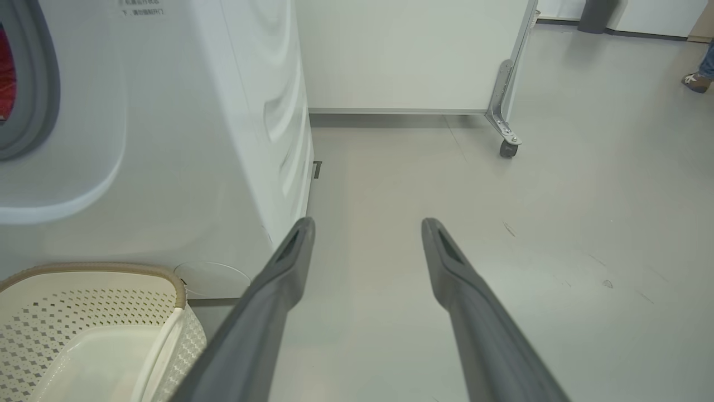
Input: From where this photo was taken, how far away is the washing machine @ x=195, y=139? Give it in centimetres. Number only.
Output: 23.8
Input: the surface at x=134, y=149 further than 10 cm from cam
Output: yes
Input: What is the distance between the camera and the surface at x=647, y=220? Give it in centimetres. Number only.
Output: 57.7
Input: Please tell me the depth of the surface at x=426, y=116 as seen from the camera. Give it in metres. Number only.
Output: 0.964
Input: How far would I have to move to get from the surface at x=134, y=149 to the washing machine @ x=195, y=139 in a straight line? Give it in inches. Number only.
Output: 2.3
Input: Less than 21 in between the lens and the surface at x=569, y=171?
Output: no
